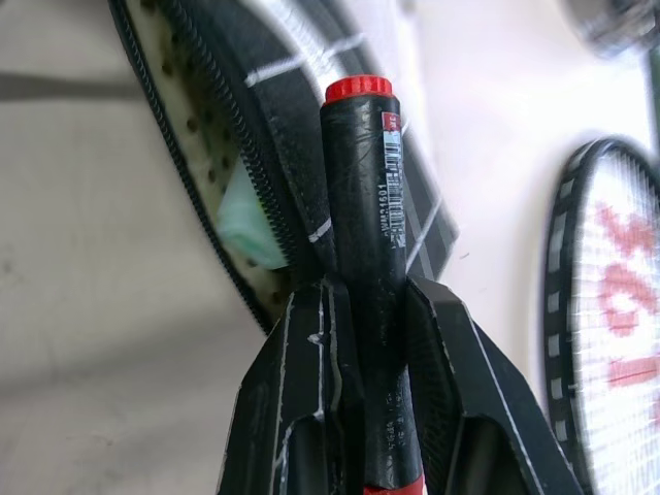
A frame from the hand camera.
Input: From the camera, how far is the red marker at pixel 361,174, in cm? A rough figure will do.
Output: about 9 centimetres
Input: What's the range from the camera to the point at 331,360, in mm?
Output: about 66 millimetres
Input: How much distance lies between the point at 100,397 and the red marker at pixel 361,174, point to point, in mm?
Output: about 102 millimetres
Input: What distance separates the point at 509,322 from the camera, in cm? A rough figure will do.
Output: about 25 centimetres
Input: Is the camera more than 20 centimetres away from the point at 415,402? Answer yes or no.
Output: no
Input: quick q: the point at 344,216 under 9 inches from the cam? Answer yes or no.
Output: yes
